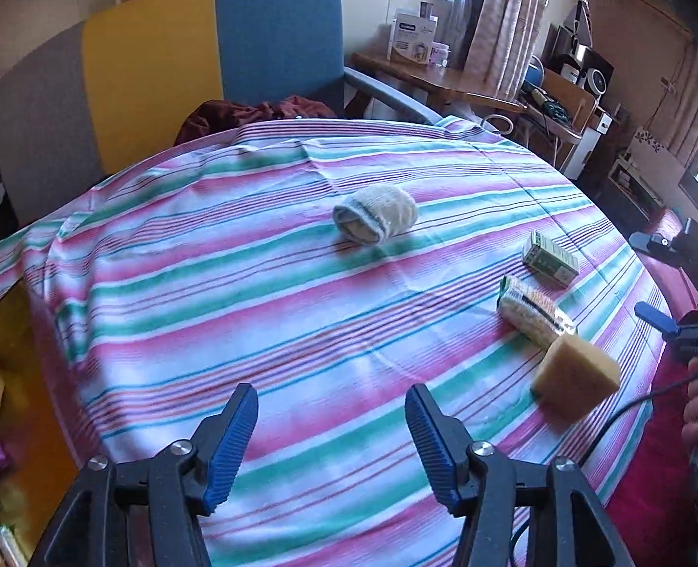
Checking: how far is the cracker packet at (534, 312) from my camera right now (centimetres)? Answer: 22.5 cm
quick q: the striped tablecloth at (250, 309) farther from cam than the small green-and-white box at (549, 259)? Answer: nope
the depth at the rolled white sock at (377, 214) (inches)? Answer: 10.2 in
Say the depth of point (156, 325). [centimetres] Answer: 19.8 cm
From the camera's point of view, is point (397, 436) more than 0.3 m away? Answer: nope
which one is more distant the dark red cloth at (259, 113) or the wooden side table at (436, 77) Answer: the wooden side table
